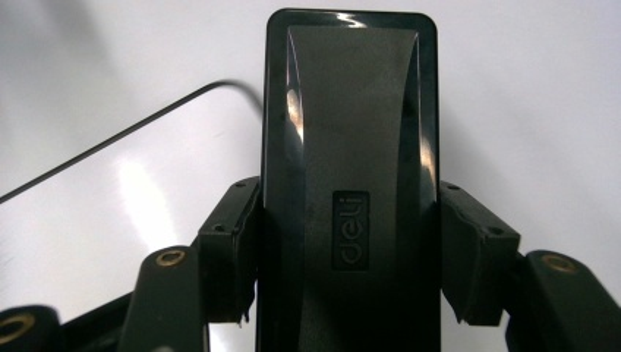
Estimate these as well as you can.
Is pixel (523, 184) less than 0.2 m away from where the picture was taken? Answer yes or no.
Yes.
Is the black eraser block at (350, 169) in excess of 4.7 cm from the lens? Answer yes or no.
Yes.
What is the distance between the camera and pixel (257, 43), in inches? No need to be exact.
Maybe 7 in.
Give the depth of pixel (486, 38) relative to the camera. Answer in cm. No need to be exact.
18 cm, roughly.
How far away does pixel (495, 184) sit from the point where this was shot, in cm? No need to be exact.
Approximately 16 cm.
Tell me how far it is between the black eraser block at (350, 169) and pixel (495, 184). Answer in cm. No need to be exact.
My estimate is 11 cm.
